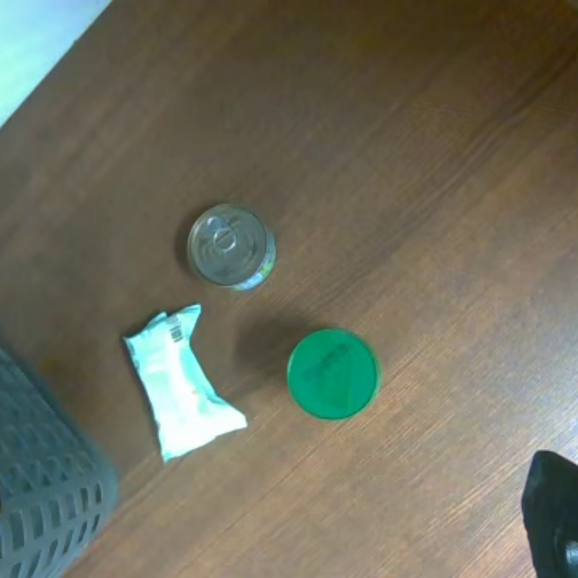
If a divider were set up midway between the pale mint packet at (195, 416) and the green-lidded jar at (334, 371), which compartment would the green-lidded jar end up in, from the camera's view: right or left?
right
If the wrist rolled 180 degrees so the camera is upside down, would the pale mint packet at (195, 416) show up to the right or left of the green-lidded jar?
right
